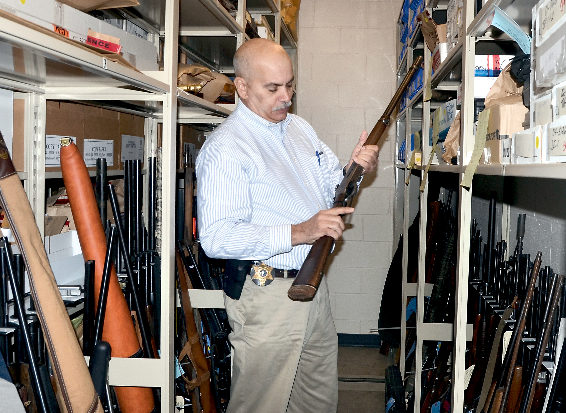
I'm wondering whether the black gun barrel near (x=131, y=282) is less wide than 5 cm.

Yes.

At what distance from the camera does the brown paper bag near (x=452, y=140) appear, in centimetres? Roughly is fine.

About 222 cm.

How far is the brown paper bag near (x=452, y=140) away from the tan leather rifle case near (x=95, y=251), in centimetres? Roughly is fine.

About 122 cm.

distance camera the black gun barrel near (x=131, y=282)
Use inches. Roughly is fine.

About 88 in.

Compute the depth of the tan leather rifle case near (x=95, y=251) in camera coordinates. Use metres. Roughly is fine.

About 2.17 m.

